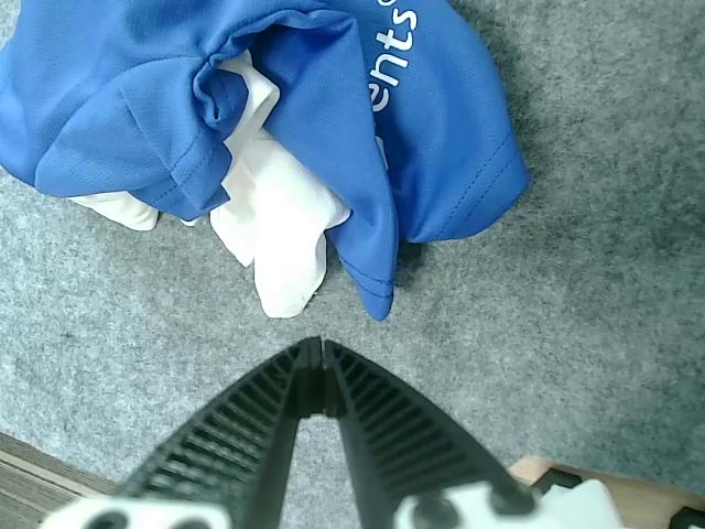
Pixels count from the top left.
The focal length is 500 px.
(1) What's the extra depth of the crumpled blue shirt near (430, 144) beyond pixel (436, 421) in centimetres?
Solution: 11.3 centimeters
(2) What's the extra depth of pixel (372, 285) beyond pixel (290, 360) in centimetres?
Solution: 8.9 centimeters
(3) Range to pixel (615, 98) in centimetres?
Solution: 21.6 centimeters
(4) Pixel (604, 388): more than 32 centimeters from the lens or not?
Solution: No
(5) What is the depth value of pixel (322, 73) in centimetres?
Solution: 19.7 centimeters
(6) depth of pixel (201, 194)
I need it in centimetres.
Solution: 19.2 centimeters
(7) Not the pixel distance, the real one: how far is pixel (372, 285) from the crumpled blue shirt near (430, 144) in centimetres?
Solution: 6.5 centimeters
(8) Roughly how far is pixel (322, 73) from pixel (615, 98) in the actual scene in centimetres?
Solution: 12.7 centimeters
